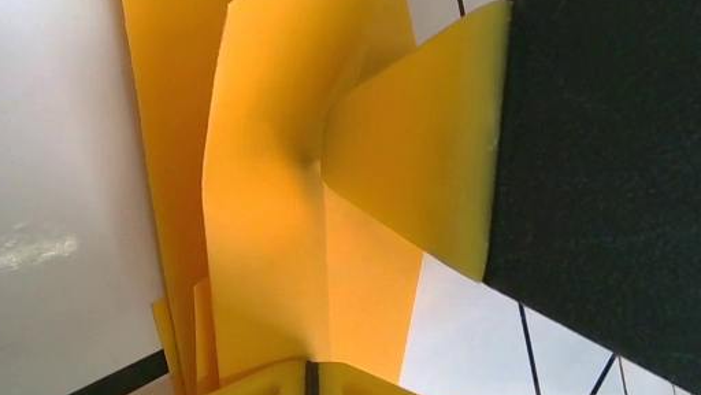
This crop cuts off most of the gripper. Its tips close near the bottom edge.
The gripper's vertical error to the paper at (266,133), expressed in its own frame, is 4 cm up.
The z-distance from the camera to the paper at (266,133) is 9 cm.
